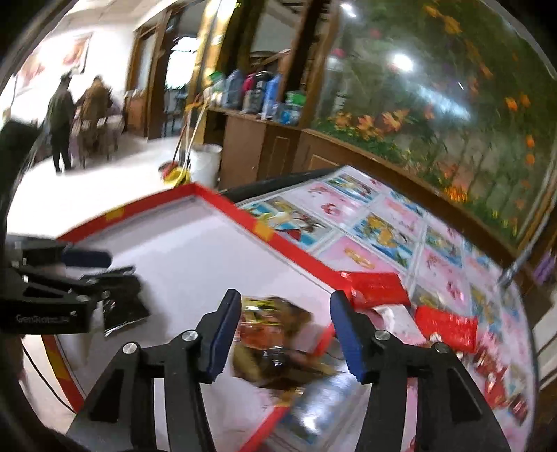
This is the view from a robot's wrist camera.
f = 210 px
Give me the range from the camera to the point at 311,84. Tell me briefly.
Around 1.18 meters.
What's the distance to the point at 208,102 from the camera position? Tell me briefly.
The camera is 1.52 meters from the point at 208,102.
For the point at 337,71 and the point at 246,87, whose distance to the camera is larger? Tell me briefly.
The point at 246,87, I'd say.
Determine the additional camera distance of the point at 331,138 over the point at 229,337. Tell me briefly.
Roughly 1.20 meters farther from the camera.
Camera distance of the point at 165,86? Tell me briefly.
I'd estimate 2.42 meters.
How far would I have to move to get from the point at 311,84 to the point at 208,102 in a straight line? Tell me briefly.
Estimated: 0.94 meters.
